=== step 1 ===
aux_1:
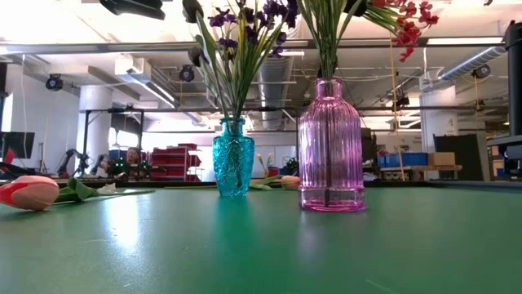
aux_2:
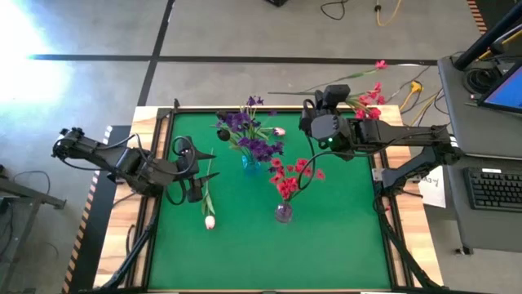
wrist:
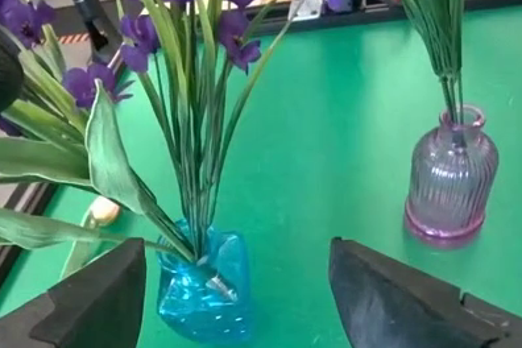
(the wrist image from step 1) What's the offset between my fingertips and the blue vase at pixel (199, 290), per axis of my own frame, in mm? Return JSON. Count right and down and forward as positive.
{"right_mm": -13, "down_mm": 121, "forward_mm": 163}
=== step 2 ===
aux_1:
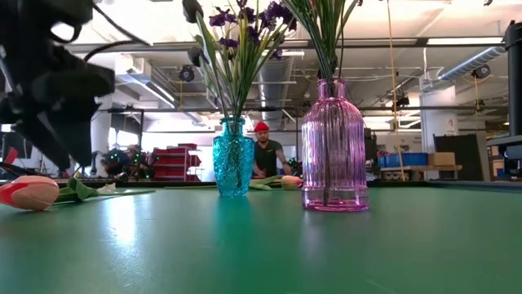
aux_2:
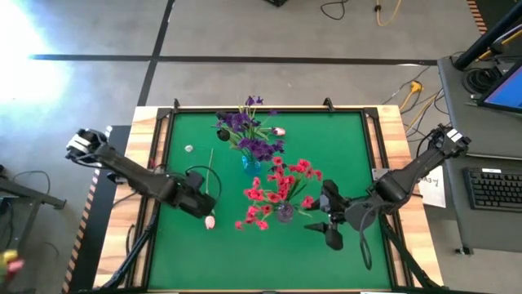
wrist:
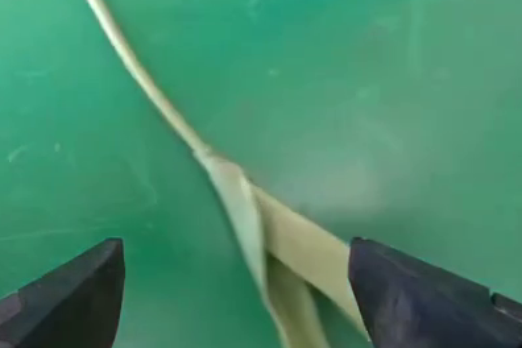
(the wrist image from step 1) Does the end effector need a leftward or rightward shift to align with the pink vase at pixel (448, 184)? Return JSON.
{"value": "right"}
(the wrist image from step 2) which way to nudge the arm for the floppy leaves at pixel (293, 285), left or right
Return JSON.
{"value": "right"}
